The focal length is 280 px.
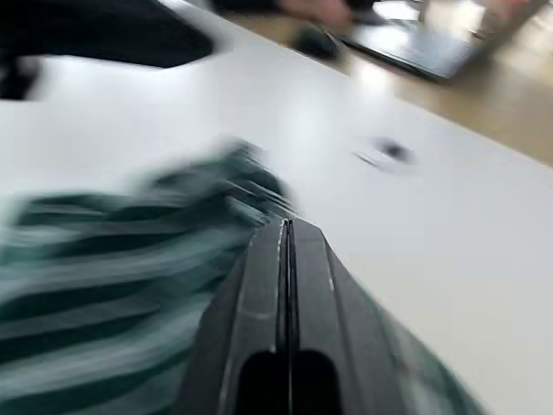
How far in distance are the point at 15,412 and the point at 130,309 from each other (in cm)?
5.4

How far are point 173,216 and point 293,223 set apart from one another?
4.77 inches

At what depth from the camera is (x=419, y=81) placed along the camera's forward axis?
48.3 cm

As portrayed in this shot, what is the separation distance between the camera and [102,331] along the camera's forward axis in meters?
0.13

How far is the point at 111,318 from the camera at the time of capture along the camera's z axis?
0.13 metres

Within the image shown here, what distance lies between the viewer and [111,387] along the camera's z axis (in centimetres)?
11.4

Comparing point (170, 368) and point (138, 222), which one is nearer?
point (170, 368)

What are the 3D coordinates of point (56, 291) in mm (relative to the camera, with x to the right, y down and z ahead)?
(-110, 42, 139)

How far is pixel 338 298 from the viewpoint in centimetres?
6.2

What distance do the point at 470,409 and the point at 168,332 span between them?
0.469ft

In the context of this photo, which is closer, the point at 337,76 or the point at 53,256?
the point at 53,256

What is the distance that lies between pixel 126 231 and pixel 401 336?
168 millimetres

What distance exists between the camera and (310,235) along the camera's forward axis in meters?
0.08

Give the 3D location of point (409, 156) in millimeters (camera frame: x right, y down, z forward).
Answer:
(134, -51, 280)

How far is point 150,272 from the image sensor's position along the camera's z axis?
0.502 ft

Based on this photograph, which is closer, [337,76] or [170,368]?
[170,368]

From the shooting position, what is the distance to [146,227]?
0.17 metres

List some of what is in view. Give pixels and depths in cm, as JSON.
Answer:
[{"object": "striped cloth", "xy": [93, 291], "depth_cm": 14.2}]
